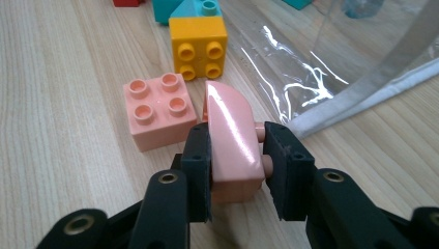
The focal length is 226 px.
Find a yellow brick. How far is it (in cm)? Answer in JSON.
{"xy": [200, 47], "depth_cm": 12.8}
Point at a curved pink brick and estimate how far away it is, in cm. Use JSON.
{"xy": [233, 140], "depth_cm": 8.6}
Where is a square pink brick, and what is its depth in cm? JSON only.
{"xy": [157, 109], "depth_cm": 11.2}
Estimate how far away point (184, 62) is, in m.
0.135
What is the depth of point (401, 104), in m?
0.152
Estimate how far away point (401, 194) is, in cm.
11.9
